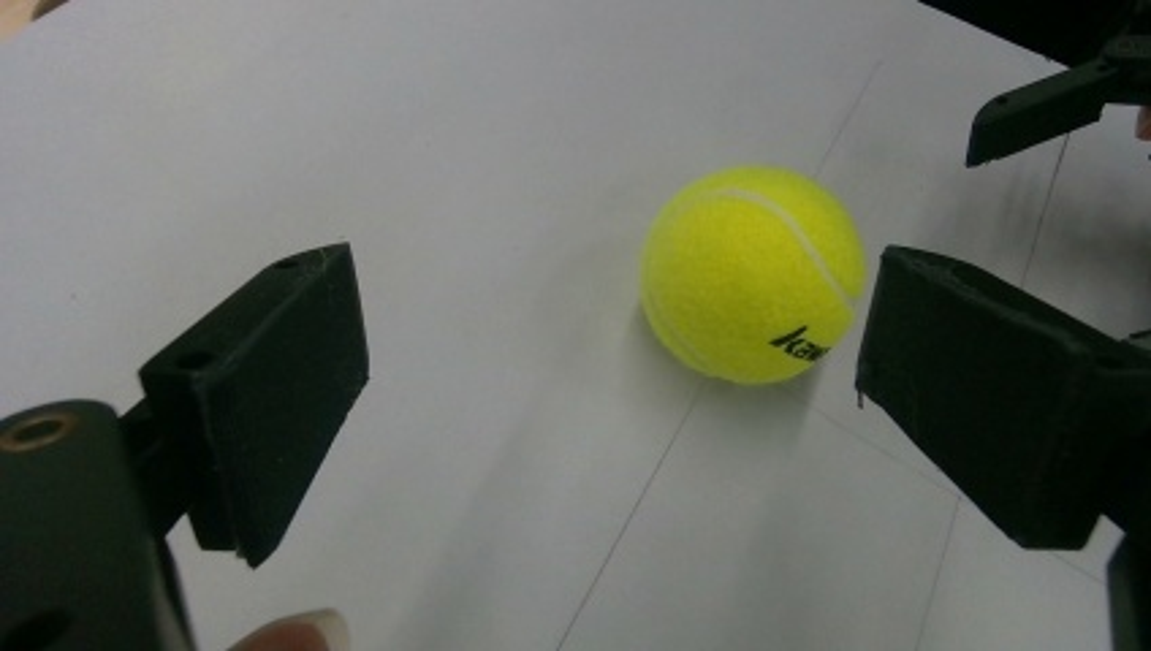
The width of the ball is 2.4 inches.
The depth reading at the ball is 6.0 inches.
